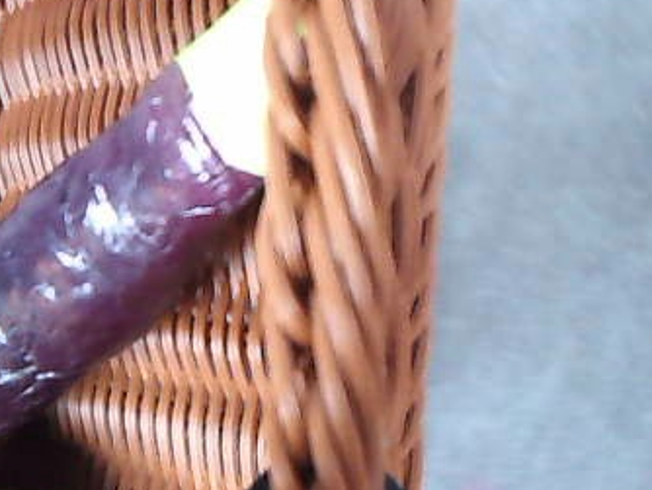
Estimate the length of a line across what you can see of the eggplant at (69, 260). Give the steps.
Actual size ≈ 3.2 cm
Edge pixels: (20, 203), (134, 336)
Size in the image = √((134 − 20)² + (336 − 203)²) = 175 px
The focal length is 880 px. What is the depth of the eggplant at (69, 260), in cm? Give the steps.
Distance = focal length × actual size ÷ size in the image = 880 × 3.2 ÷ 175 = 16.1 cm
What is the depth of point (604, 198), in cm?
21.6
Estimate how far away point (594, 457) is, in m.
0.21
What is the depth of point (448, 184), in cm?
23.4
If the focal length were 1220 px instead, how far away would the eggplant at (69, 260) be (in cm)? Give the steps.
Distance = focal length × actual size ÷ size in the image = 1220 × 3.2 ÷ 175 = 22.3 cm
